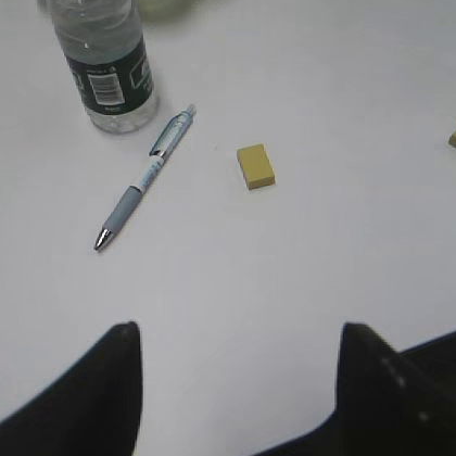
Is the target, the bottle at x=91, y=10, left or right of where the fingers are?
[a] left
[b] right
[a]
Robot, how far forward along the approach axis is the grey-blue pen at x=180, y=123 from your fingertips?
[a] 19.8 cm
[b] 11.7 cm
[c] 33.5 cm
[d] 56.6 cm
[c]
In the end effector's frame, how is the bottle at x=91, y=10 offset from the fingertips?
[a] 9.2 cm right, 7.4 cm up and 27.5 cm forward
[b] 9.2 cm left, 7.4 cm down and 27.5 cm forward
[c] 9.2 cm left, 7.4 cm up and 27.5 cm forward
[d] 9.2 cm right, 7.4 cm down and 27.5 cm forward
[c]
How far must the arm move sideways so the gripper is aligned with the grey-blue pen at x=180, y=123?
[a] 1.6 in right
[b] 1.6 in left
[b]
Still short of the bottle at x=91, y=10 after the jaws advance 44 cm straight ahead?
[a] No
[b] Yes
[a]
